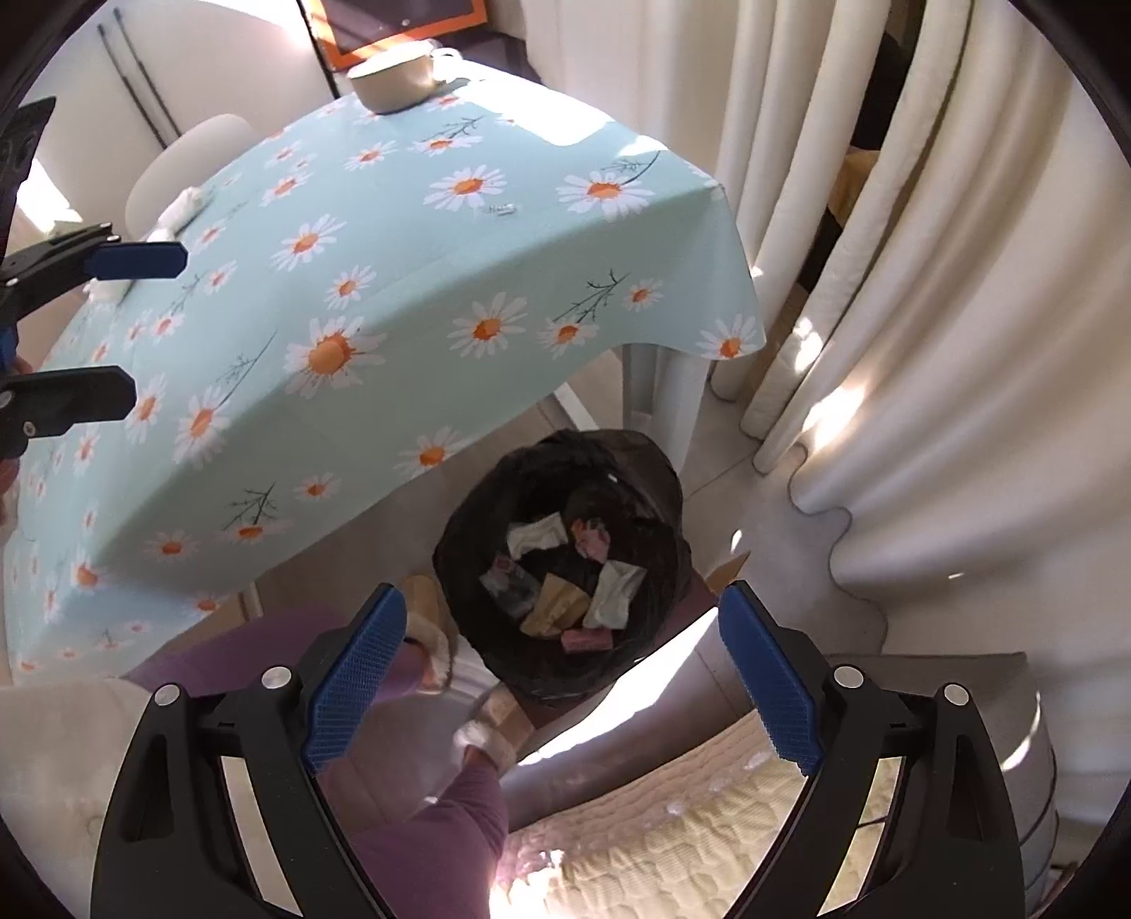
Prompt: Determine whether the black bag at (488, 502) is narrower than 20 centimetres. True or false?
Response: False

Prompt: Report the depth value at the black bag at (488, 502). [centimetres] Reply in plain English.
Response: From the viewpoint of this photo, the black bag at (488, 502) is 48.0 centimetres away.

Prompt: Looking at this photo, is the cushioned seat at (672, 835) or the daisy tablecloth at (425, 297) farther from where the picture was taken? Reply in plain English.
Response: Seen from the camera, of the cushioned seat at (672, 835) and the daisy tablecloth at (425, 297) the further one is the cushioned seat.

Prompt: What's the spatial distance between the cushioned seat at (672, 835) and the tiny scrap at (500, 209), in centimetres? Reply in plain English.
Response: From the cushioned seat at (672, 835) to the tiny scrap at (500, 209) it is 66.8 centimetres.

